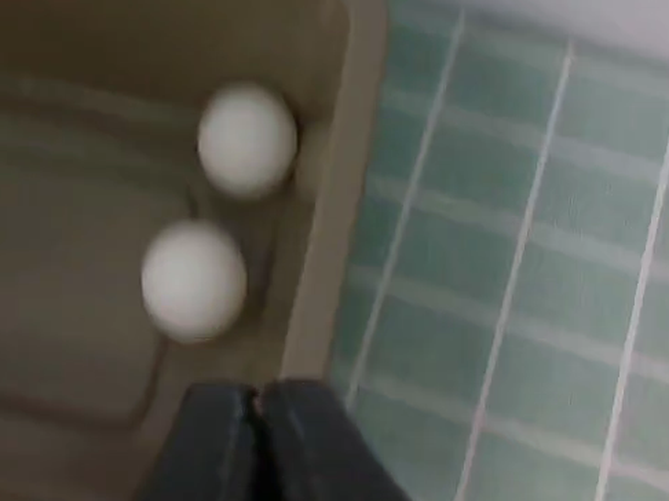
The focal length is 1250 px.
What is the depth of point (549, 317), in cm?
49.4
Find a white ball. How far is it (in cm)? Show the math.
Location: (190, 275)
Endpoints: (194, 220), (194, 342)
Size in pixels = 342 - 220 = 122 px
True size ≈ 4.6 cm
Depth = focal length × true size / size in pixels = 1250 × 4.6 / 122 = 47.1 cm
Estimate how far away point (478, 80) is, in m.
0.543
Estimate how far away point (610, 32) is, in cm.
54.1
